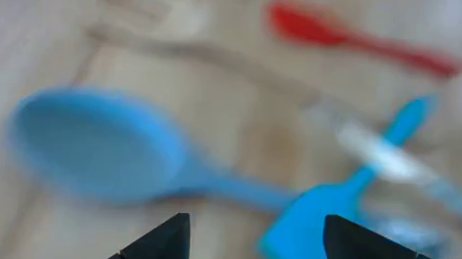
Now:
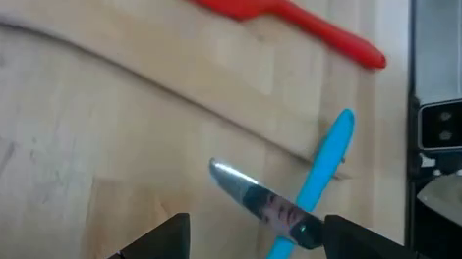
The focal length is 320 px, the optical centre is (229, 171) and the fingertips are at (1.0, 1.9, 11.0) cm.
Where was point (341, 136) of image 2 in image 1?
[417, 112]
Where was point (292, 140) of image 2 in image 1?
[372, 110]
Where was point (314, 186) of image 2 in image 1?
[398, 131]
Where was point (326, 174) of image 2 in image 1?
[409, 127]
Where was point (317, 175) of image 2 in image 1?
[398, 126]
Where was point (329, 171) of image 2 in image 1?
[411, 126]
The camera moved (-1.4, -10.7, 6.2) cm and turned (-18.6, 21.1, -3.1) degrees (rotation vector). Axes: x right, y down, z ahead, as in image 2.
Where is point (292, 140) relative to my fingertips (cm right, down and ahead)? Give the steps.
Same point in image 1: (372, 110)
Lens distortion: small
Corrected for the turn = (372, 110) rotated by (18.6, -21.1, 3.1) degrees = (259, 7)
Shift in y = 7 - 140 = -133 px
Pixels from centre = 7 - 171 = -164 px
Depth = (focal length × move down - pixels from centre × move ahead) / shift = (320 × (-10.7) - (-164) × 6.2) / (-133) = (-3424 - (-1016.8)) / (-133) = -2407.2 / (-133) = 18.1 cm
Right of the camera = (x - centre x) × depth / focal length = (292 - 229) × 18.1 / 320 = 3.6 cm
Down from the camera = (y - centre y) × depth / focal length = (140 - 171) × 18.1 / 320 = -1.8 cm
Offset = (right, down, depth) - fingertips = (3.6, -1.8, 18.1) - (1.0, 1.9, 11.0) = (2.6, -3.7, 7.1) cm
Would closing now pinch that exact spot? no
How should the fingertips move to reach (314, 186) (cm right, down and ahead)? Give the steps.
Same point in image 1: (398, 131)
Lens distortion: small
Corrected for the turn = (398, 131) rotated by (18.6, -21.1, 3.1) degrees = (279, 34)
Shift in y = 34 - 186 = -152 px
Pixels from centre = 34 - 171 = -137 px
Depth = (focal length × move down - pixels from centre × move ahead) / shift = (320 × (-10.7) - (-137) × 6.2) / (-152) = (-3424 - (-849.4)) / (-152) = -2574.6 / (-152) = 16.9 cm
Right of the camera = (x - centre x) × depth / focal length = (314 - 229) × 16.9 / 320 = 4.5 cm
Down from the camera = (y - centre y) × depth / focal length = (186 - 171) × 16.9 / 320 = 0.8 cm
Offset = (right, down, depth) - fingertips = (4.5, 0.8, 16.9) - (1.0, 1.9, 11.0) = (3.5, -1.1, 5.9) cm
Would closing now pinch that exact spot? no
